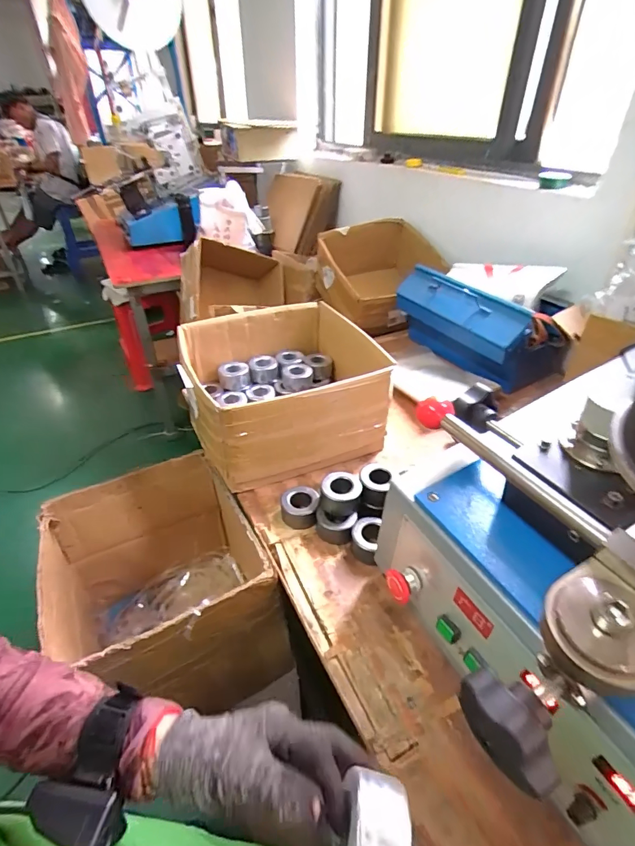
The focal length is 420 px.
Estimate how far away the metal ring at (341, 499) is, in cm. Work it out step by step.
Edges: (340, 471), (340, 520)
Physical size ≈ 7.5 cm
Size in pixels = 520 − 471 = 49 px
Distance from the camera = focal length × physical size ÷ size in pixels = 420 × 7.5 ÷ 49 = 64.3 cm
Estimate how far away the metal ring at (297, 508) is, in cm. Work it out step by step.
Edges: (300, 486), (300, 530)
Physical size ≈ 7.0 cm
Size in pixels = 530 − 486 = 44 px
Distance from the camera = focal length × physical size ÷ size in pixels = 420 × 7.0 ÷ 44 = 66.8 cm
